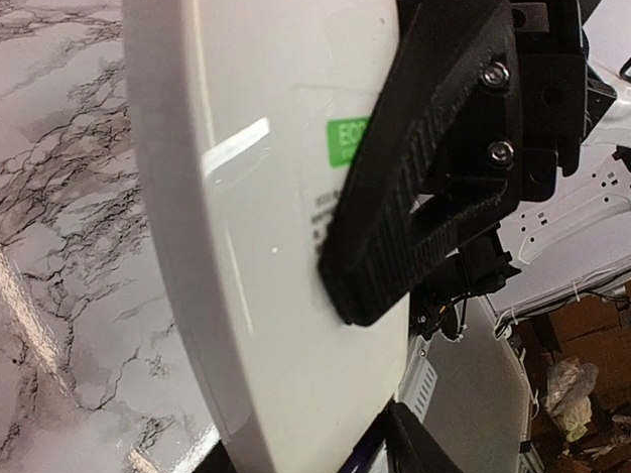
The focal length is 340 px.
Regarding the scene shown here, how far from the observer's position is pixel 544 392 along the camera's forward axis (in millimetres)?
1422

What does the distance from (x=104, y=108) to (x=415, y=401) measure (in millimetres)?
469

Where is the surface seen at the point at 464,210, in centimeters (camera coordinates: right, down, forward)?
(3.3, -0.6, 7.0)

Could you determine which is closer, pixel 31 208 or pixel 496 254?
pixel 31 208

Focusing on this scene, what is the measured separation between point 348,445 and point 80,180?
0.262 metres

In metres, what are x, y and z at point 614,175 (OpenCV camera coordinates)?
(0.340, -0.071, 0.280)

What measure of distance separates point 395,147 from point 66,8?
43.6 cm

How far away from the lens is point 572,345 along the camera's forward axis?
171.9 cm

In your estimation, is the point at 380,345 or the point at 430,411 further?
the point at 430,411

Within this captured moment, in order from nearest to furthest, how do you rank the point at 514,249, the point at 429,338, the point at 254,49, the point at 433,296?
1. the point at 254,49
2. the point at 514,249
3. the point at 429,338
4. the point at 433,296

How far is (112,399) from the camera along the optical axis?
6.93 inches

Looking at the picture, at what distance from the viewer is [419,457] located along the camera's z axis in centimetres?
6.0

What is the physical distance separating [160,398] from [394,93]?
0.232 meters

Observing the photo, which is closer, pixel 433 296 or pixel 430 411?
pixel 430 411

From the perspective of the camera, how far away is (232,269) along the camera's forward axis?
3.5cm

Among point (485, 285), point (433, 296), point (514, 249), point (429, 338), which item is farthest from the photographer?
point (433, 296)

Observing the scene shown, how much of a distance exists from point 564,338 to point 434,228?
2.404 metres

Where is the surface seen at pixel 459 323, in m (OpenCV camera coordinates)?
(0.247, 0.149, 0.538)

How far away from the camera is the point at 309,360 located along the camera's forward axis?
4.8cm

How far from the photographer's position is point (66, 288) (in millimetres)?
185

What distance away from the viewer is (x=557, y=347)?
1.728 meters

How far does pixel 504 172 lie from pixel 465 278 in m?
0.401

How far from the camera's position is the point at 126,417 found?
0.581ft
